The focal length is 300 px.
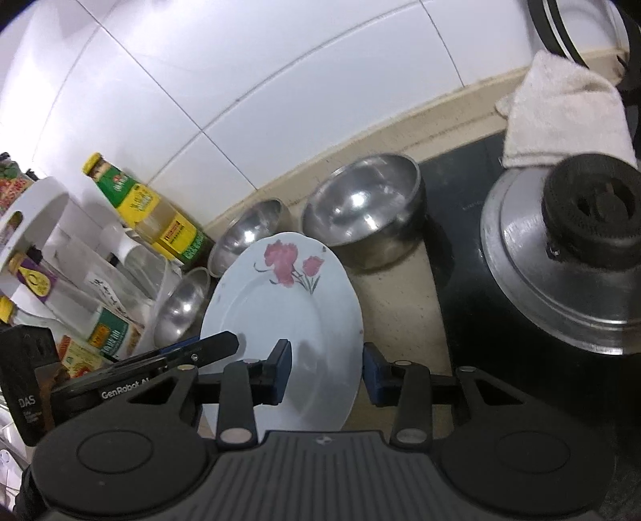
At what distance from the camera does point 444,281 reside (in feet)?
0.670

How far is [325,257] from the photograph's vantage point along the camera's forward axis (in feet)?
0.522

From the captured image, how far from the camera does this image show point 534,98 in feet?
0.689

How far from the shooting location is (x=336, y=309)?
0.148 m

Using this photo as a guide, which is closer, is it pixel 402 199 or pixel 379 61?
pixel 402 199

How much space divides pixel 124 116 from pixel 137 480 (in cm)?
46.3

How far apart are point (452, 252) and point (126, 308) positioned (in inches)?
16.81

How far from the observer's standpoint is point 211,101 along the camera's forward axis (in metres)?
0.314

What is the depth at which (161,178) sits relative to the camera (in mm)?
399

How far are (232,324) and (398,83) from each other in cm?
32.0

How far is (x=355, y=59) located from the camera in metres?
0.274

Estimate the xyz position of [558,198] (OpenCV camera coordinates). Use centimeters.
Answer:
(15.7, -5.3, 14.9)

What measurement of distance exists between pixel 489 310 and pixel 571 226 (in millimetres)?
79

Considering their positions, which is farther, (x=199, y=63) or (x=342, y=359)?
(x=199, y=63)

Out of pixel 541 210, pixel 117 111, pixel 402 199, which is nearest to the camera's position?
pixel 541 210

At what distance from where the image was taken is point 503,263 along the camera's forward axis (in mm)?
177

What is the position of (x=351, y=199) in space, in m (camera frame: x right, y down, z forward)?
(0.026, -0.073, 0.269)

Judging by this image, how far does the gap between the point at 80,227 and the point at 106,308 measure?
30.8 centimetres

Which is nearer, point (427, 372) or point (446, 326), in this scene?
point (427, 372)

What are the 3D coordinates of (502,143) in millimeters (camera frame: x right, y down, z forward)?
(184, -139, 245)

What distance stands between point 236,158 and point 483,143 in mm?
316

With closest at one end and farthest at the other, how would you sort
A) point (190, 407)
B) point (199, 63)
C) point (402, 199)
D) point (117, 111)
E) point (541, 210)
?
point (190, 407), point (541, 210), point (402, 199), point (199, 63), point (117, 111)

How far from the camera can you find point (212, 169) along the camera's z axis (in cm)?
39.4
